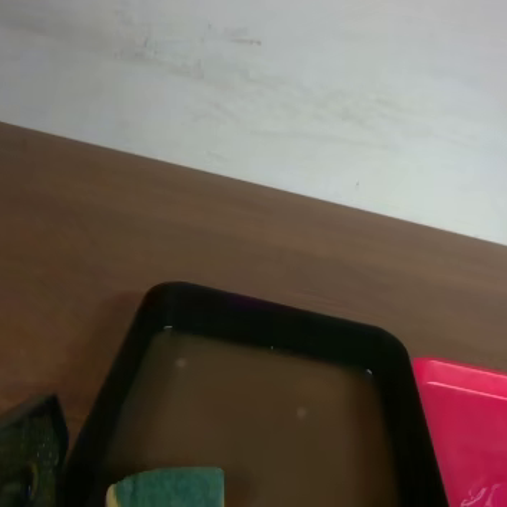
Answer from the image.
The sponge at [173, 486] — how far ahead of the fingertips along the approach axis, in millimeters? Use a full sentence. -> Along where the gripper points, the separation between its tips and the sponge at [173, 486] is 74 millimeters.
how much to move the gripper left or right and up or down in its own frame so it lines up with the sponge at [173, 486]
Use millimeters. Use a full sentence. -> The sideways and vertical offset from the gripper's axis to the sponge at [173, 486] is 57 millimeters to the left and 121 millimeters down.
